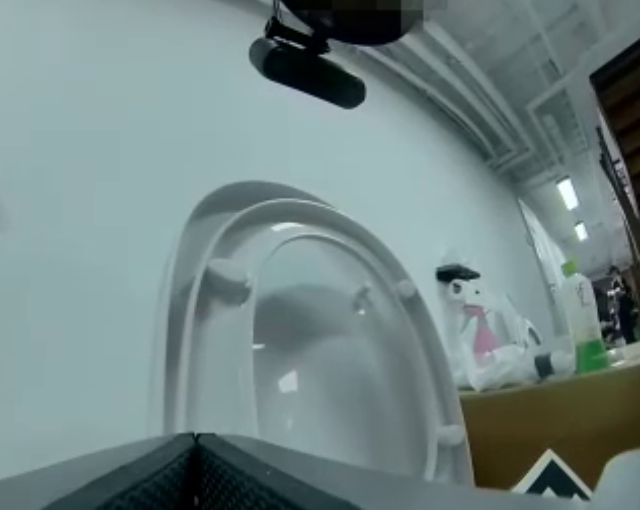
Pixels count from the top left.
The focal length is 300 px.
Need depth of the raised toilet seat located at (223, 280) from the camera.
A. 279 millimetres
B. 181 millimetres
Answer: A
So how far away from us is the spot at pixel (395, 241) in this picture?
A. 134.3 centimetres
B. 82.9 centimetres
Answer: A
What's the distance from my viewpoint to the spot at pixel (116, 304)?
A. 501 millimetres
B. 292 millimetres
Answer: A
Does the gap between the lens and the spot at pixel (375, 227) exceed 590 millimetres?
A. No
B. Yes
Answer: B
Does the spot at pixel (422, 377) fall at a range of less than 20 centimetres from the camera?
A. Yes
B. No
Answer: B
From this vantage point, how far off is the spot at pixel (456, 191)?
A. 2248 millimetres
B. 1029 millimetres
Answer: A
